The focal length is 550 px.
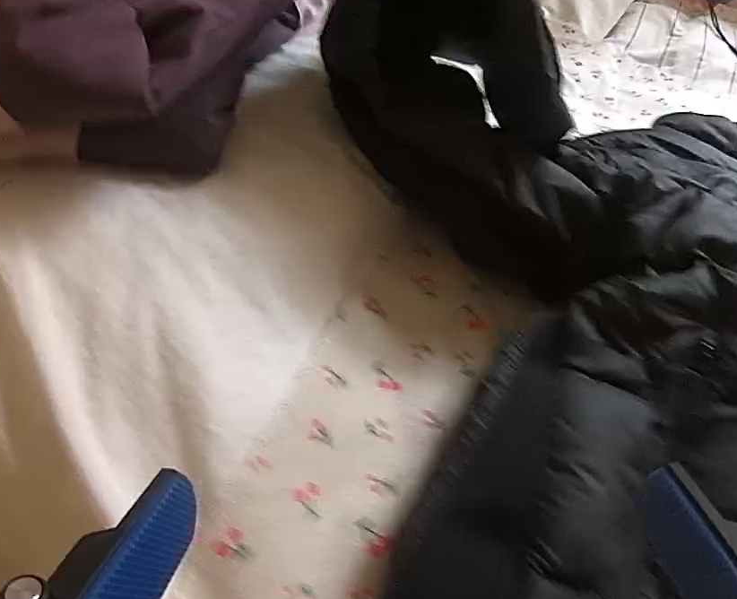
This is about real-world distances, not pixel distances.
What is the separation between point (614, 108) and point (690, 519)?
572 mm

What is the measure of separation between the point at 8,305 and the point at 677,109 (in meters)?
0.682

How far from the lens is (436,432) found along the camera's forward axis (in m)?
0.228

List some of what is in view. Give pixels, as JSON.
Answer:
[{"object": "bed", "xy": [77, 303]}, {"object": "black puffer jacket", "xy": [732, 366]}]

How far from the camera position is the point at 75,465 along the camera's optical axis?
17.5 cm

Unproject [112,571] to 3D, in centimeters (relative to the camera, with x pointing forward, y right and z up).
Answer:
(7.3, -4.2, -4.2)

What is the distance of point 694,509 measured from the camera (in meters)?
0.081

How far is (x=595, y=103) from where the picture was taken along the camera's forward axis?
0.543 metres

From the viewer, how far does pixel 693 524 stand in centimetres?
7.9

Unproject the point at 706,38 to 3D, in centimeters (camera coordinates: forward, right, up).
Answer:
(66.5, 50.7, 41.0)

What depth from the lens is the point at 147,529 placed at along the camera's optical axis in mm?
86

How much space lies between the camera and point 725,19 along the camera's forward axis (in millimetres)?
726

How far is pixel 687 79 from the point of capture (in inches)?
24.48
